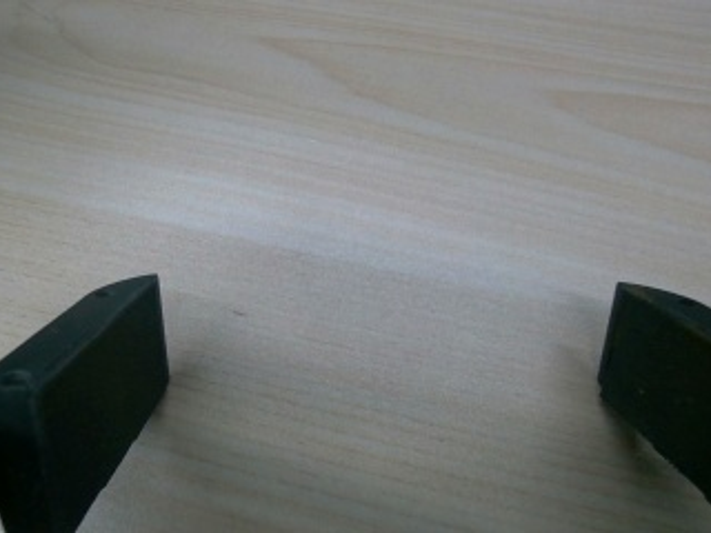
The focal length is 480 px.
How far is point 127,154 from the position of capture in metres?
0.133

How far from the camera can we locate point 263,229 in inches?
4.82

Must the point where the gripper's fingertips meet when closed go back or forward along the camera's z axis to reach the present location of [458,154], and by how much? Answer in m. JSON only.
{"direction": "forward", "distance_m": 0.024}

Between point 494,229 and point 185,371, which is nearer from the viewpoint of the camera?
point 185,371

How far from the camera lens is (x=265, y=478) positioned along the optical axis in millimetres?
94

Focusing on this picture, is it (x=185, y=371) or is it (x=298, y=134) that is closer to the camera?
(x=185, y=371)

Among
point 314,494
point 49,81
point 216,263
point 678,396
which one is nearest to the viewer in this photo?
point 678,396

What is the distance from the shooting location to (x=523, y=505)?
0.094 meters

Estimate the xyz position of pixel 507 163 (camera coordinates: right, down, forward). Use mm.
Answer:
(42, -29, 136)

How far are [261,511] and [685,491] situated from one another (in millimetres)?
80

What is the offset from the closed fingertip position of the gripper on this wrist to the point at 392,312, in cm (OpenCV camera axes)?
(0.4, 0.4, 0.0)

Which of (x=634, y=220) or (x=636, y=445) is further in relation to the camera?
(x=634, y=220)

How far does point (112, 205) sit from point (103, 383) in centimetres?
7.4

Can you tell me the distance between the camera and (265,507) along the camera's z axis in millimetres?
92

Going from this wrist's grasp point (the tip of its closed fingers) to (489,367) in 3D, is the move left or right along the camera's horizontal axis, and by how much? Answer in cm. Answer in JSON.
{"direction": "right", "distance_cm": 2.5}

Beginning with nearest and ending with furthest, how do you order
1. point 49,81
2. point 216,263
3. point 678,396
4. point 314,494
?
point 678,396, point 314,494, point 216,263, point 49,81

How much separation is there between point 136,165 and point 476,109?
0.327 feet

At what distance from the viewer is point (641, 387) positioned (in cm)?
7.7

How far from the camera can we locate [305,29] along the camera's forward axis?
0.531 feet

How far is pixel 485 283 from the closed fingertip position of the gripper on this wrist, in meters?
0.027

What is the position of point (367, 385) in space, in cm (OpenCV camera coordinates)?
(0.3, 2.6, 10.4)

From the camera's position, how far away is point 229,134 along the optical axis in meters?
0.138

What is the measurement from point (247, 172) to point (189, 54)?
5.4 centimetres

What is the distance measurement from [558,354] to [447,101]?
81 mm

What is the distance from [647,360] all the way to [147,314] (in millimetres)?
79

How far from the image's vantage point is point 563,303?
11.5 centimetres

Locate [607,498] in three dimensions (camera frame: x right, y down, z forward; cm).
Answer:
(4.9, 4.5, 9.5)
